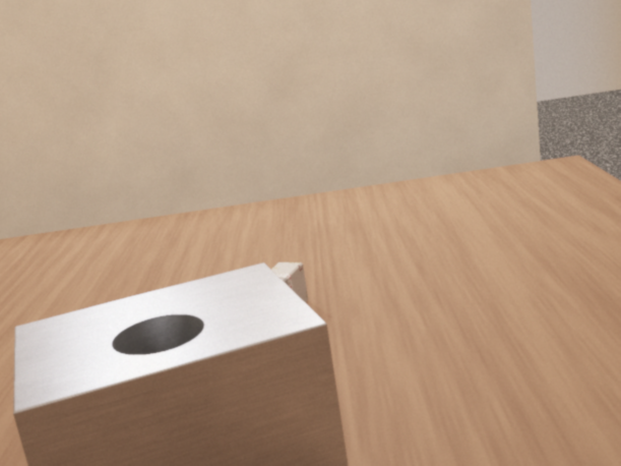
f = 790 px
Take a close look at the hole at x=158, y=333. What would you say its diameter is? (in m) 0.031 m
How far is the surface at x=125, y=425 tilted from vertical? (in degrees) 0°
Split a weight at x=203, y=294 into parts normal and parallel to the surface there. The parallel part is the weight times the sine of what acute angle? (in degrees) 0°
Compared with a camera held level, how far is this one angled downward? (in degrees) 18°
